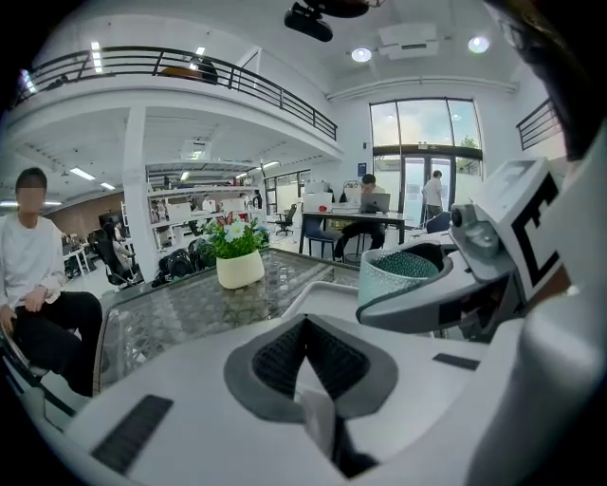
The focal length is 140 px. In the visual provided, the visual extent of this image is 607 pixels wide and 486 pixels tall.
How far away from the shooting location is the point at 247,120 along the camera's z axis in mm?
1917

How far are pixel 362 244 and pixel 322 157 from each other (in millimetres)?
3987

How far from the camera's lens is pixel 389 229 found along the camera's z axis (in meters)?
4.26

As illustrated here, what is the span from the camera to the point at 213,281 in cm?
35.9

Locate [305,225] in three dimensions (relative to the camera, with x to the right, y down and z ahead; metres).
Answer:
(0.023, -0.227, 1.801)

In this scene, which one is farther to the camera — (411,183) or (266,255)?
(411,183)

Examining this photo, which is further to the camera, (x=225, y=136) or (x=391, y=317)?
(x=225, y=136)

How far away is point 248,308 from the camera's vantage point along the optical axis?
0.27 m

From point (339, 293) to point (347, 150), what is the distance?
5.34m

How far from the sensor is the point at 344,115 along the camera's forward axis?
392.6 centimetres

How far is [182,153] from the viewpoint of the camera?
1.62m

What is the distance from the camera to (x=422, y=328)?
0.10 m

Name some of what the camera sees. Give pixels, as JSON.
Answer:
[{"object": "cup", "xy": [398, 271]}]

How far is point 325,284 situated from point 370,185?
66.05 inches

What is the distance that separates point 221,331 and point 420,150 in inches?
214.85

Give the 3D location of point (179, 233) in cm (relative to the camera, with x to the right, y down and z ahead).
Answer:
(-198.2, -16.4, 185.5)

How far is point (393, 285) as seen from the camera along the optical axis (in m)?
0.10

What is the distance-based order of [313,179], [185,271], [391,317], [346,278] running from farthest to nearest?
[313,179] > [185,271] > [346,278] > [391,317]
